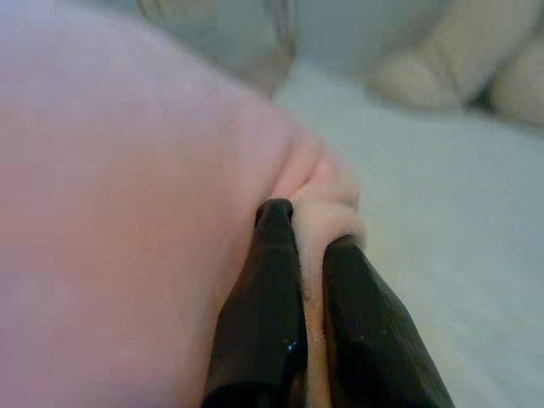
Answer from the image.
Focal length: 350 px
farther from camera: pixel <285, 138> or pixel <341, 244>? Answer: pixel <285, 138>
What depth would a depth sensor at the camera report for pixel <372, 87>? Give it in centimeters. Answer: 96.3
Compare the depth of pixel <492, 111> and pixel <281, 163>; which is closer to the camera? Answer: pixel <281, 163>
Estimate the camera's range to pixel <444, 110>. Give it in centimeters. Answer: 80.2
